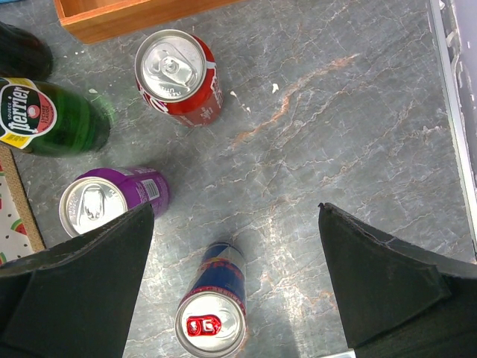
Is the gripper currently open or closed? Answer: It is open.
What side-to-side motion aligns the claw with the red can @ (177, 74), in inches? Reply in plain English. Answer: Around 1.7 inches to the left.
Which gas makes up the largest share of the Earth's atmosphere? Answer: Nitrogen.
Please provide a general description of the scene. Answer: Several drink cans and bottles stand on a grey, marbled surface, viewed from above. They are gathered mostly toward the left and centre, while the right side of the surface is largely clear. Part of an orange-brown wooden item is visible at the top edge, and two dark gripper fingers extend into the lower part of the view.
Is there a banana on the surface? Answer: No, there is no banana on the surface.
